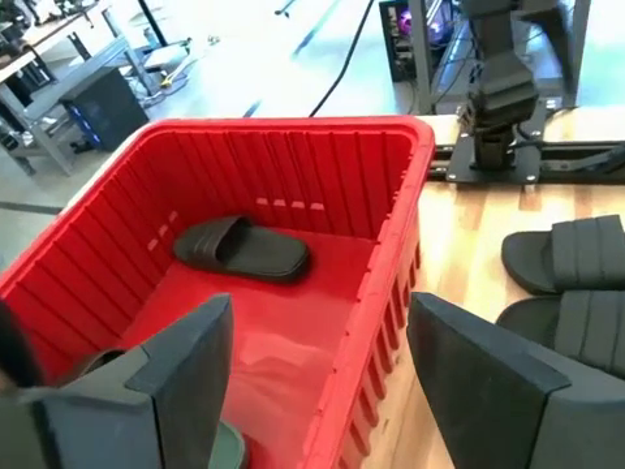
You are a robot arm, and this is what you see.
The distance from the camera to the surface at (276, 297) exceeds that to the surface at (374, 439) by 6.4 in.
Comparing the surface at (64, 265) with the surface at (455, 249), the nearer to the camera is the surface at (64, 265).
The surface at (352, 322) lies at roughly 13.0 in from the camera.
The depth of the surface at (522, 245) is 21.4 in.
